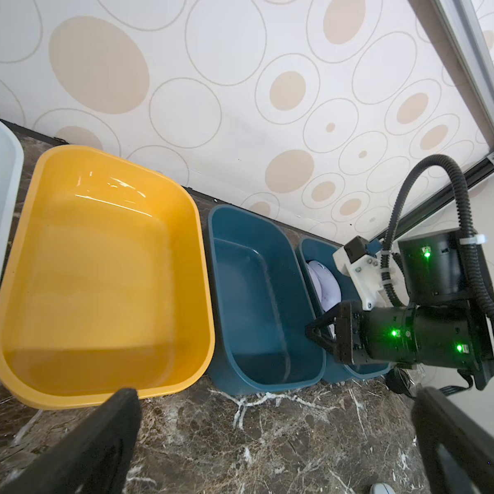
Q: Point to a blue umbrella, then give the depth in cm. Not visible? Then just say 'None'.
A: None
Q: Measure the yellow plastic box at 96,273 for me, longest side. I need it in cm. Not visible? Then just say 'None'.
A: 24.9 cm
